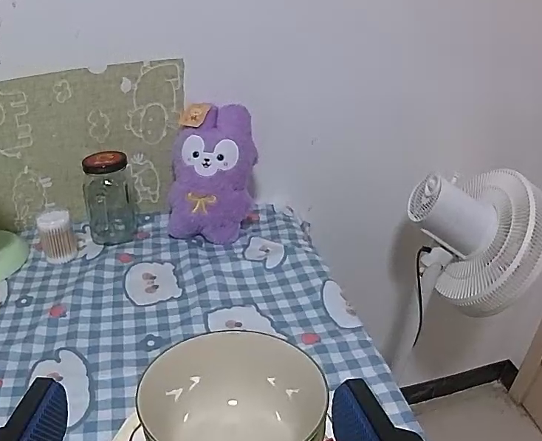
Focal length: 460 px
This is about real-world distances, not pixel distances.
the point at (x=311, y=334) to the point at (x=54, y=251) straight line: 16.1 in
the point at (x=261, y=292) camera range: 23.9 in
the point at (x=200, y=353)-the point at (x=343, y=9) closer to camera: the point at (x=200, y=353)
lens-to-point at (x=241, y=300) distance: 23.1 in
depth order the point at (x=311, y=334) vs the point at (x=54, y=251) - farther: the point at (x=54, y=251)
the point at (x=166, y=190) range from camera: 31.3 in
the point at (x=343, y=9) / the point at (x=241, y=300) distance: 20.6 in
